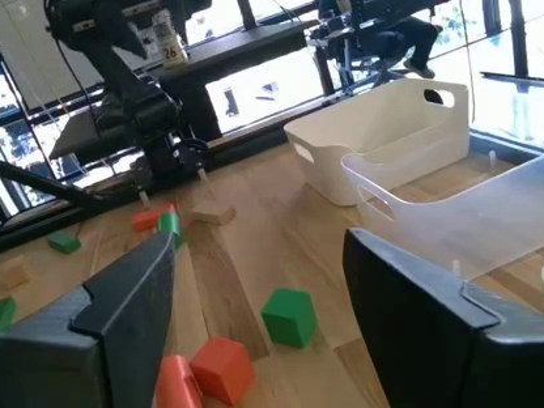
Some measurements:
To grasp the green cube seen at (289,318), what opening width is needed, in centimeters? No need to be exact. Around 4cm
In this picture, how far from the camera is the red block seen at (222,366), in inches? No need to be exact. Around 12in
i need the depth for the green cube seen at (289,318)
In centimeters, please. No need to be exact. Around 32cm
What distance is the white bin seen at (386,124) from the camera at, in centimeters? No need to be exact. Around 61cm
